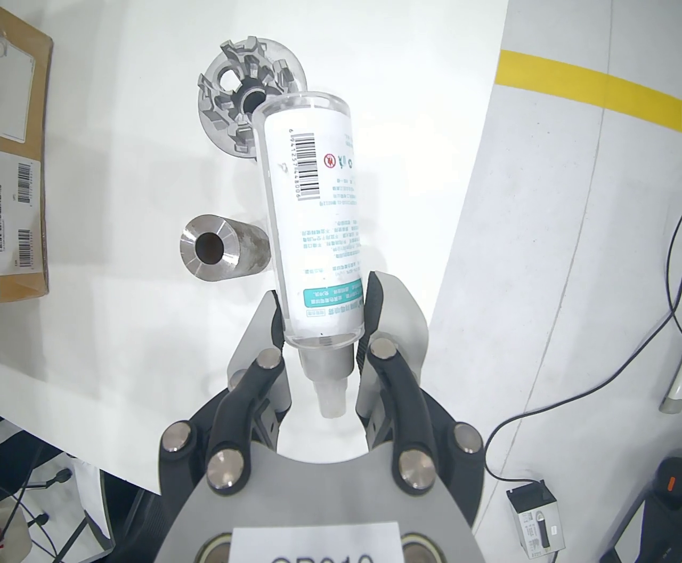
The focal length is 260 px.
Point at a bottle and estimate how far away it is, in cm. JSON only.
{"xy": [301, 131], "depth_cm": 8.9}
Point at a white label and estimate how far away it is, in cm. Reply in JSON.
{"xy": [363, 542], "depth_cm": 4.6}
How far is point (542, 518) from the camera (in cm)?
66.8
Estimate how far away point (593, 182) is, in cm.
63.8
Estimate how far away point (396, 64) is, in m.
0.165
